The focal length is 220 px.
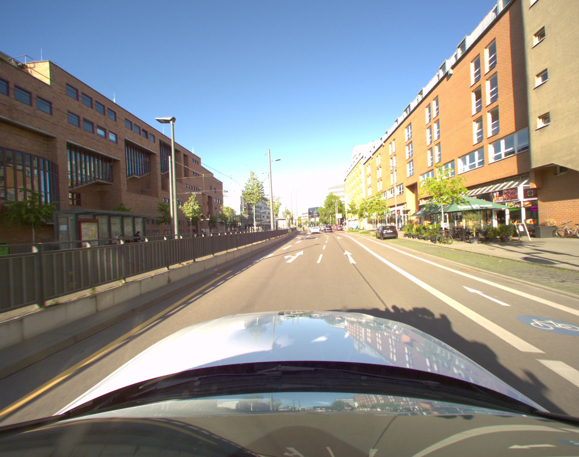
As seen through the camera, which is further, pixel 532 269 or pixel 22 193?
pixel 22 193

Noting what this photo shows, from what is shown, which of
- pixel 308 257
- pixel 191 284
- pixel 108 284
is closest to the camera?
pixel 108 284

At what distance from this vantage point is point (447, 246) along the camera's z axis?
1412 centimetres

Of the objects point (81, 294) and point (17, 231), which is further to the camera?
point (17, 231)

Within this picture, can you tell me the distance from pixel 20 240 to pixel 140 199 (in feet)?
53.9

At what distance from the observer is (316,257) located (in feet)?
38.6

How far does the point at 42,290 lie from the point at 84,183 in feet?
119

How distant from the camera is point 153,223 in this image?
134 feet

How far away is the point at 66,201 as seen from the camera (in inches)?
1039

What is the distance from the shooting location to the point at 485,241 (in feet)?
49.9

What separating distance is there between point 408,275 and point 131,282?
25.5 ft

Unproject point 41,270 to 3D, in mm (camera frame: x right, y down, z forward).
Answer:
(-3646, 617, 3298)

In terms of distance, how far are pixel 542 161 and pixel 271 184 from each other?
20955 millimetres

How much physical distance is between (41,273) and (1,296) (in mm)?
451

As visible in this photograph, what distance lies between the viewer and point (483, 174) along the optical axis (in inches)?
775

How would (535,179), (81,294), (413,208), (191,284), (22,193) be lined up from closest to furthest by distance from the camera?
1. (81,294)
2. (191,284)
3. (535,179)
4. (22,193)
5. (413,208)

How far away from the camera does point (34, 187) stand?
22.2 m

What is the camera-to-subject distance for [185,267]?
6.79 m

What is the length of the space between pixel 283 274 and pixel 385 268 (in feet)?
13.2

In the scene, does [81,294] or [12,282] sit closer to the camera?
[12,282]

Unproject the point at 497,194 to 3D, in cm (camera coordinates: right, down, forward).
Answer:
(1710, -273, 1772)

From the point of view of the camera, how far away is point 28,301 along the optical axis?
3192mm

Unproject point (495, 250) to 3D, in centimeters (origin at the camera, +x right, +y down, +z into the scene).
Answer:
(1055, 110, 1109)
